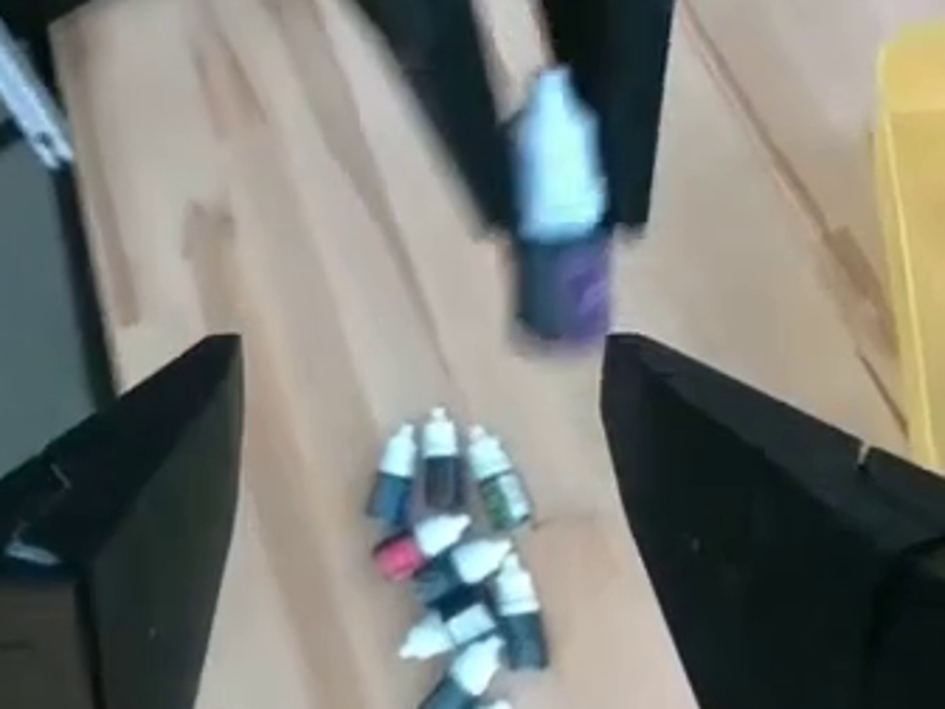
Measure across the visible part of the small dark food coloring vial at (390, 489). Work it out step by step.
Physical size ≈ 4.6 cm
Endpoints: (386, 527), (398, 429)
Size in pixels = sqrt((398 - 386)^2 + (527 - 429)^2) = 99 px
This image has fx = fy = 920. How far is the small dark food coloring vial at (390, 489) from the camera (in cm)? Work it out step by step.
Distance from the camera = focal length * physical size / size in pixels = 920 * 4.6 / 99 = 42.7 cm
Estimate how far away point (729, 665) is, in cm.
8.5
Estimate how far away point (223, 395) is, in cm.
9.0
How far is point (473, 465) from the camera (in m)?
0.43
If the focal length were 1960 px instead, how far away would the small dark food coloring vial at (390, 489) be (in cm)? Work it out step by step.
Distance from the camera = focal length * physical size / size in pixels = 1960 * 4.6 / 99 = 91.1 cm
